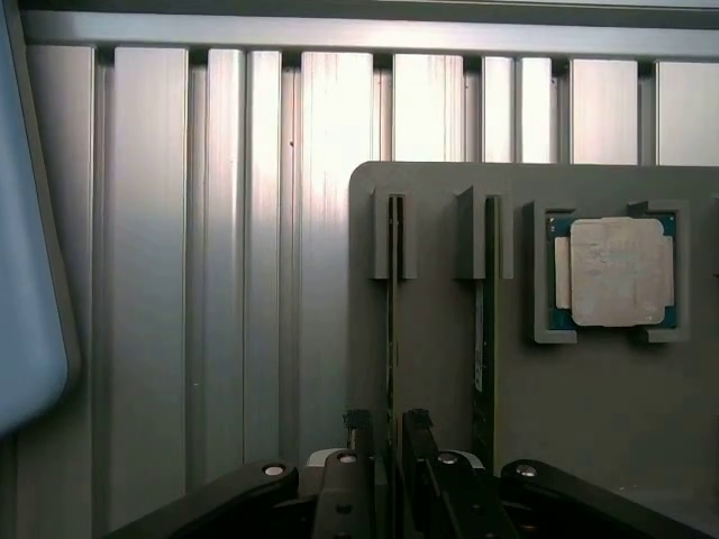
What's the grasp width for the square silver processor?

4.8cm.

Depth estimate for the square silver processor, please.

17.4cm.

